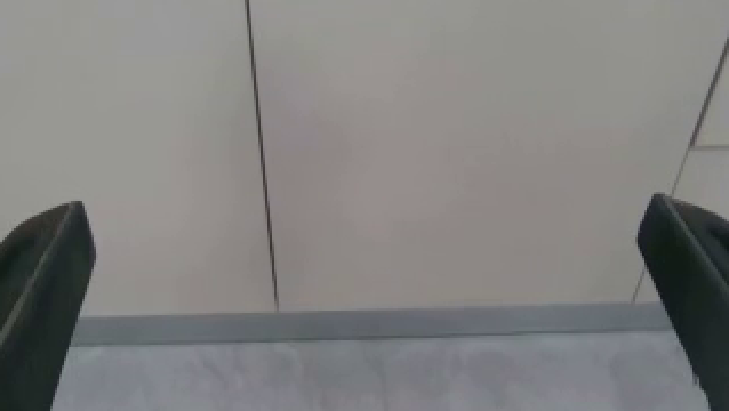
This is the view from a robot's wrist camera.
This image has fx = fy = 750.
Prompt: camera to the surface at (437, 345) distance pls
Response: It's about 96.5 centimetres away.

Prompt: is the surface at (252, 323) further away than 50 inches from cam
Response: No

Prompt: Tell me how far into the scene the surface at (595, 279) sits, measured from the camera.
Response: Looks like 86.4 centimetres.

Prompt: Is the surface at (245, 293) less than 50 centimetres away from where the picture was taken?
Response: No

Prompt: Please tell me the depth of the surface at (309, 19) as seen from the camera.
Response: Estimated at 63.0 centimetres.

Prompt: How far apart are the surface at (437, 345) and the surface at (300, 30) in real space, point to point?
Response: Approximately 49.3 centimetres.

